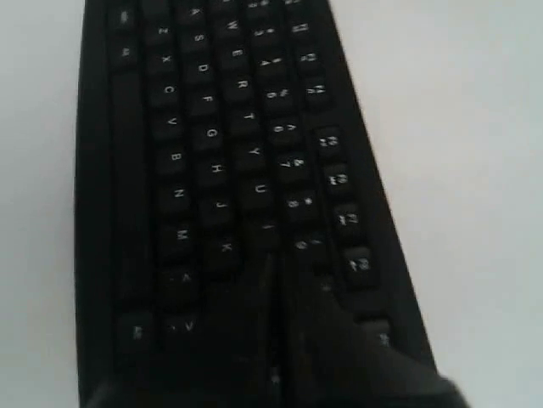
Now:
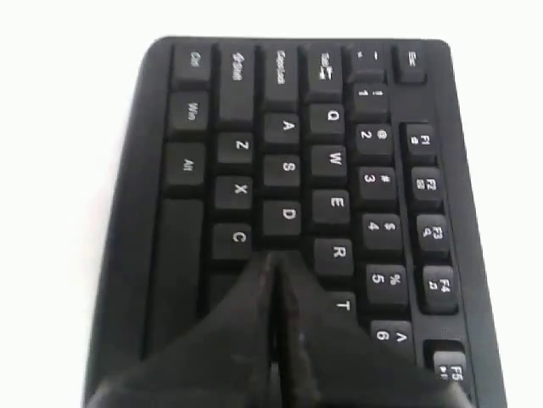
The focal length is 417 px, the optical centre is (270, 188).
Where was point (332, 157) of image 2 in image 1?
[232, 24]
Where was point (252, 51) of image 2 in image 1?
out of view
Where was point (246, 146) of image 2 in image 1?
[167, 29]
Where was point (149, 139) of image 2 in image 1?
[96, 41]
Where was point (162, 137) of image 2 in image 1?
[105, 37]
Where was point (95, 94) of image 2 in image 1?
[53, 25]
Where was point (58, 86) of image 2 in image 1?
[25, 25]
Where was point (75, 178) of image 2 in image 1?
[48, 85]
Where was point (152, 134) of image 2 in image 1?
[97, 37]
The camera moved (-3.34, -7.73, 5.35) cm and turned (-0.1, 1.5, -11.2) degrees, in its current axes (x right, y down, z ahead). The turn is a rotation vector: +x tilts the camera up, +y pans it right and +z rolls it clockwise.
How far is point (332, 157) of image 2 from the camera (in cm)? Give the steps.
In image 1: (232, 24)
Lens distortion: small
With the camera's turn undone = (232, 24) rotated by (0.1, -1.5, 11.2) degrees = (254, 18)
Shift in y = 18 - 157 = -139 px
Pixels from centre = 18 - 188 = -170 px
Depth = (focal length * move down - pixels from centre * move ahead) / shift = (417 * (-7.73) - (-170) * 5.35) / (-139) = (-3223.41 - (-909.5)) / (-139) = -2313.91 / (-139) = 16.6 cm
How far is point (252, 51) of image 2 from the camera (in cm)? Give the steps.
In image 1: out of view, so can't triangulate
Depth ≈ 18.4 cm
